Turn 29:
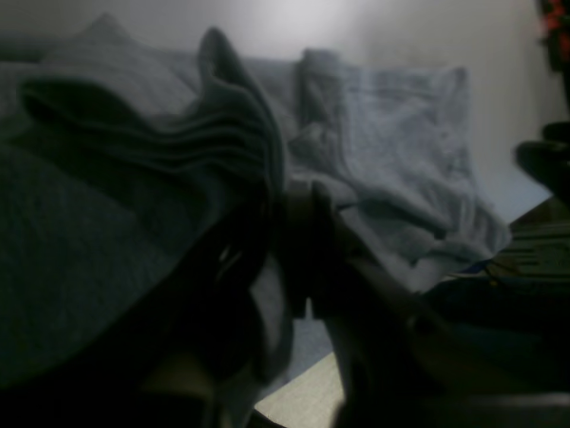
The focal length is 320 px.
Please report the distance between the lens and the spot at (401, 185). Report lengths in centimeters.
25.3

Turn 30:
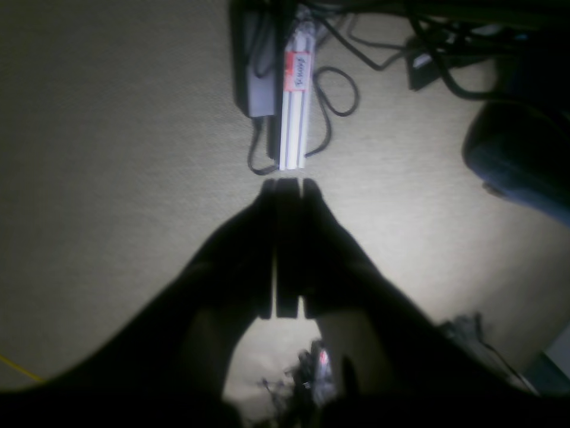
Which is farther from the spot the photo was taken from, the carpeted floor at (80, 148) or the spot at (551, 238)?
spot at (551, 238)

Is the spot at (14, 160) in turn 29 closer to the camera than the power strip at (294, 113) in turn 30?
Yes

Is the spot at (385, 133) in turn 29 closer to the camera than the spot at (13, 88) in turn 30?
Yes

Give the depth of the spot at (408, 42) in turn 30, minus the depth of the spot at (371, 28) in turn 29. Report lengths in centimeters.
46.5

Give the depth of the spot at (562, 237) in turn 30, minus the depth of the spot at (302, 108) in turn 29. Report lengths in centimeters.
132.1

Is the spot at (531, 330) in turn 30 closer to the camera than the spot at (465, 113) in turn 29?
No

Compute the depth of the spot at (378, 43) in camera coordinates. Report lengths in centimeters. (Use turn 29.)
29.6

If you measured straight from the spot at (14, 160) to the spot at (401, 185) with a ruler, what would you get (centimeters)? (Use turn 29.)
23.6

